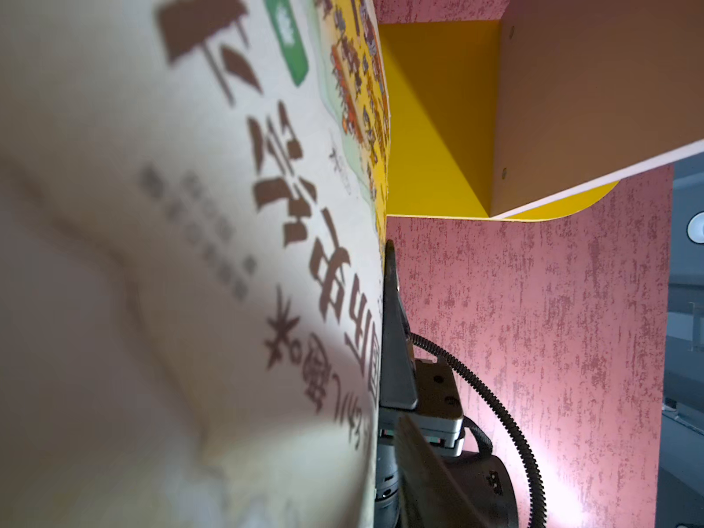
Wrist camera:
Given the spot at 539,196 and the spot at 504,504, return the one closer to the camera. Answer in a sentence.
Of the two, the spot at 539,196 and the spot at 504,504, the one nearest the camera is the spot at 504,504.
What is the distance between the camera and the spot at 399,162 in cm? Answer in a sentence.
The z-distance from the camera to the spot at 399,162 is 33.5 centimeters.
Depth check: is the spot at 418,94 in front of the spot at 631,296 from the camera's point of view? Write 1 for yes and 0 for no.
1
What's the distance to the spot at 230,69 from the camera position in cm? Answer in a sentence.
From the viewpoint of this photo, the spot at 230,69 is 5.0 centimeters away.
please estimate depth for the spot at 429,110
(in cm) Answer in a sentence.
The spot at 429,110 lies at roughly 33.2 centimeters from the camera.
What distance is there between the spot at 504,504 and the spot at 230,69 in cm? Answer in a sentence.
distance from the spot at 504,504 to the spot at 230,69 is roughly 26.1 centimeters
